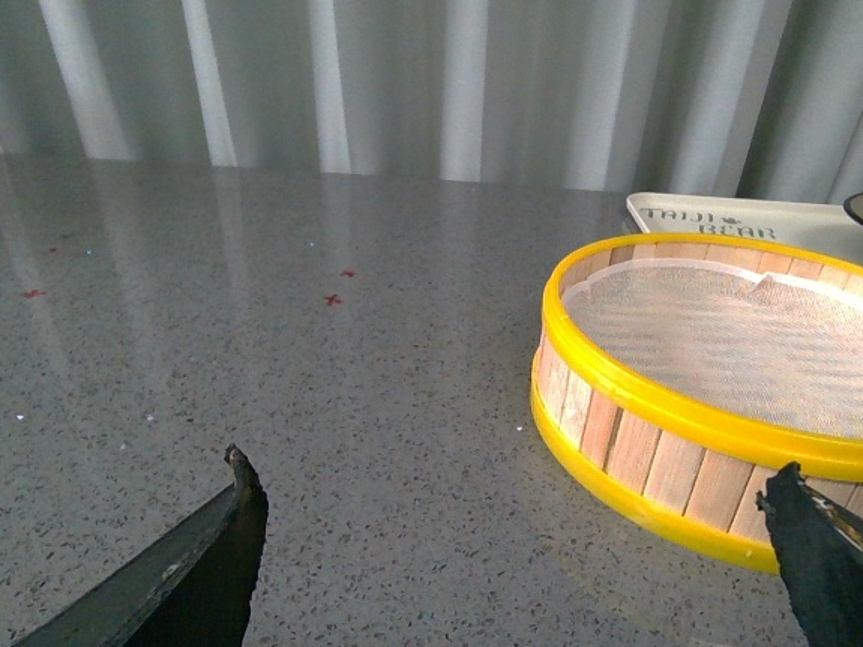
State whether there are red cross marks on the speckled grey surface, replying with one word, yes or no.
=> Yes
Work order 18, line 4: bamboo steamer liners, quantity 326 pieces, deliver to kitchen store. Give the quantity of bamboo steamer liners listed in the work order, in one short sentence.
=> The work order lists 326 pieces.
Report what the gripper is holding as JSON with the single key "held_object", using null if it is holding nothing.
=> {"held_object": null}
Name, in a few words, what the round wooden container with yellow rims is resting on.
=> The speckled grey surface
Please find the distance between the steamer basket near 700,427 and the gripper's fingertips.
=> about 149 mm
